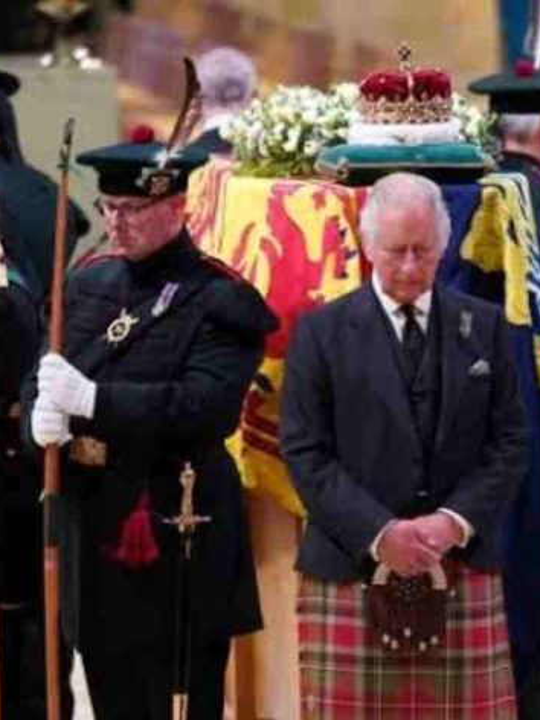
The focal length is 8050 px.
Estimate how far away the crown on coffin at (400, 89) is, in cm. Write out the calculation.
Endpoints: (358, 84), (453, 84)
Real span ≈ 22.3 cm
Span in the image = 453 - 358 = 95 px
Distance = focal length × real span / span in the image = 8050 × 22.3 / 95 = 1889.6 cm
